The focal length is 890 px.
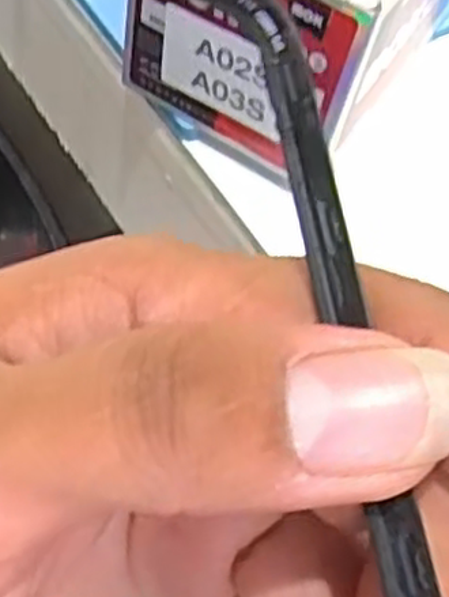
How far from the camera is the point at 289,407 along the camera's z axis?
10.7 centimetres

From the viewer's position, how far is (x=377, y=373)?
0.11m

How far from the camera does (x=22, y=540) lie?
111mm

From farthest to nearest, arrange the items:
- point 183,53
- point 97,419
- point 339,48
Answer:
point 183,53 → point 339,48 → point 97,419

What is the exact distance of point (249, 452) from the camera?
4.15 inches

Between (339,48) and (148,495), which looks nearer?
(148,495)

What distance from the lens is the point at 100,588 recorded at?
0.545ft

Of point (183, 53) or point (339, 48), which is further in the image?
point (183, 53)

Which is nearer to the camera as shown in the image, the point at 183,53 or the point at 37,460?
the point at 37,460

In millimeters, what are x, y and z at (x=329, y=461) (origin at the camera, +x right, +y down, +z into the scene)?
(12, 19, 108)

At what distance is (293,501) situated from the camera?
109 mm

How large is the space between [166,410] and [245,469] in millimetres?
12

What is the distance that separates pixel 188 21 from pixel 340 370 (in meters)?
0.23

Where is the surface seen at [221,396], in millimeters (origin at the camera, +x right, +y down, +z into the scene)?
(-1, 11, 105)

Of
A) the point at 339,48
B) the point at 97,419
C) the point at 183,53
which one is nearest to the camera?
the point at 97,419

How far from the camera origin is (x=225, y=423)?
0.10 meters

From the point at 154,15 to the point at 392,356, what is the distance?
0.806 ft

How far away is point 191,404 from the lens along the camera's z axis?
0.10 m

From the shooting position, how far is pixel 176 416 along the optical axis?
10.3 cm

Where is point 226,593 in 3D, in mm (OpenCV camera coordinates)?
(0, 48, 151)

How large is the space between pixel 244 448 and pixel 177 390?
10 millimetres
